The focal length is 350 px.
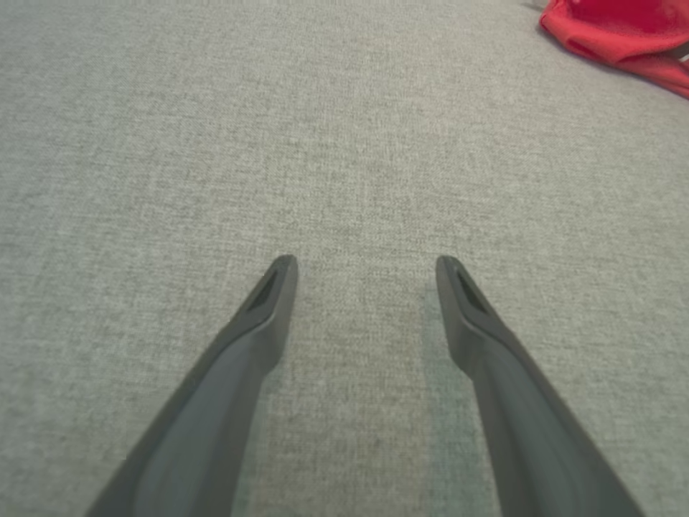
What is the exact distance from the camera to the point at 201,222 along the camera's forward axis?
114mm

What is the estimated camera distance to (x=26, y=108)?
0.13m

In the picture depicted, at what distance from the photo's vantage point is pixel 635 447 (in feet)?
0.31

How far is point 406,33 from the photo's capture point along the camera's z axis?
195 mm

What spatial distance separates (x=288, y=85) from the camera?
15.5cm

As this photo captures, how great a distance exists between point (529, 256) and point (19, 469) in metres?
0.16

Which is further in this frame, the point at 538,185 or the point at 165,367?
the point at 538,185

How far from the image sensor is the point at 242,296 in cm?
10.5

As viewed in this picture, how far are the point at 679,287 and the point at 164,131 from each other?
0.660 feet

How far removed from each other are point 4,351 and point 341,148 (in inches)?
4.76

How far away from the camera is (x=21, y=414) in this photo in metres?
0.09

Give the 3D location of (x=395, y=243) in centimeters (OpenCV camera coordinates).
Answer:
(1.7, -0.5, 11.8)

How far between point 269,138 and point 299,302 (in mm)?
70

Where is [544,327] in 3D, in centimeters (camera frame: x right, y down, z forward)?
(6.4, 2.2, 10.9)

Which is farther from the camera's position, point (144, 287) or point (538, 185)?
point (538, 185)

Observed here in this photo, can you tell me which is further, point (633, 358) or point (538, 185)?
point (538, 185)

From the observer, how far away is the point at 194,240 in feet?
0.36

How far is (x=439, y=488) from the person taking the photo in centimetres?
8.8

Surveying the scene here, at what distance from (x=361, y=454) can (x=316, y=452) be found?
0.01 meters

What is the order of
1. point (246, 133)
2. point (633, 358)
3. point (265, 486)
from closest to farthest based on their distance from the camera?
point (265, 486)
point (633, 358)
point (246, 133)

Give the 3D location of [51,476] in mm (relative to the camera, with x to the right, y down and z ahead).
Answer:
(-69, 51, 81)

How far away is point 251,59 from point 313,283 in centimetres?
12.1

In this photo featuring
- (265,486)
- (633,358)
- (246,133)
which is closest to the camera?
(265,486)
